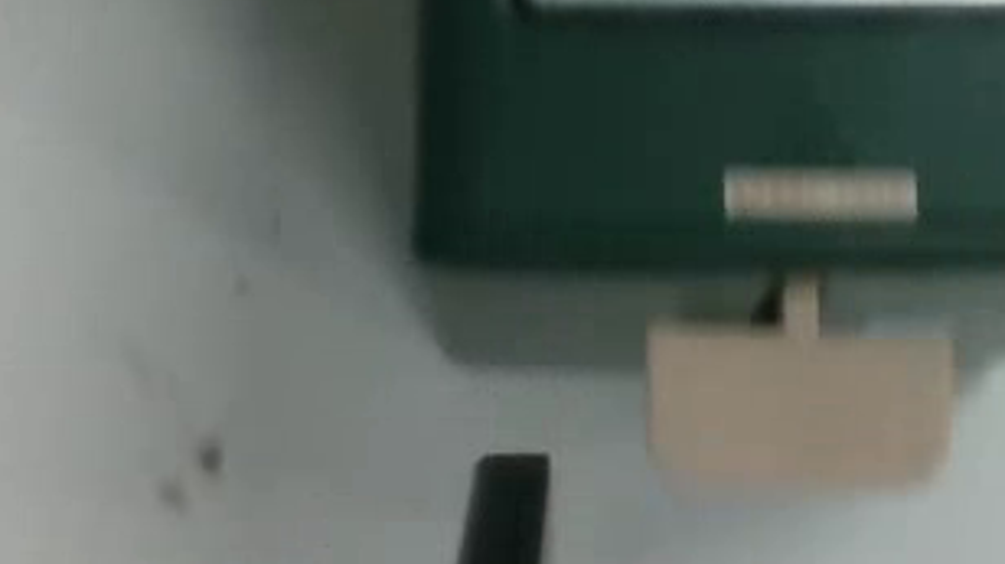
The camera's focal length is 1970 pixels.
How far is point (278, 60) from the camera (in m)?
0.479
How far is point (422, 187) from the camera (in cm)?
31.5
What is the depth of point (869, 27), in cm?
31.7
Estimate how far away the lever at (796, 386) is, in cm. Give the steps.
Physical size ≈ 5.0 cm
Endpoints: (650, 386), (957, 386)
Apparent size = 957 - 650 = 307 px
Distance from the camera = focal length · physical size / apparent size = 1970 · 5.0 / 307 = 32.1 cm
